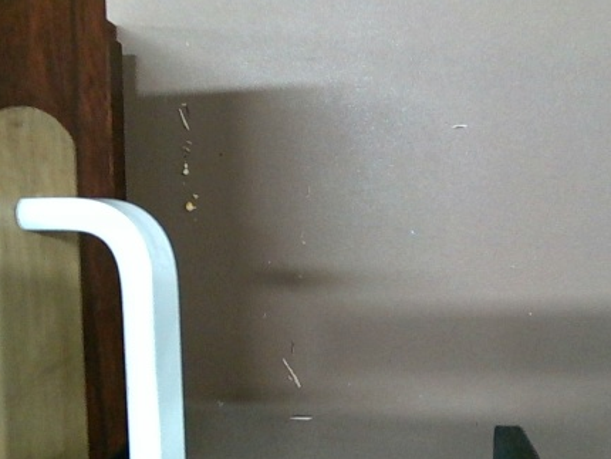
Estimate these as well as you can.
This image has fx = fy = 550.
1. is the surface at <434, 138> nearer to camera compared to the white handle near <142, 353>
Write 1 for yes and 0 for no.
0
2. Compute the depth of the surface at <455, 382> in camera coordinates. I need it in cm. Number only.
26.6
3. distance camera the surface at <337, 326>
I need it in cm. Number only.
27.8
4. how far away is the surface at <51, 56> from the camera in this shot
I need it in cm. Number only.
15.4
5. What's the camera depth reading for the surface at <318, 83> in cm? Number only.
27.2
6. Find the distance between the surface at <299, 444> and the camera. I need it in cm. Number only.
28.8
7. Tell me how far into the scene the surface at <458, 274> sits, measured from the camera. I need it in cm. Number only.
26.2
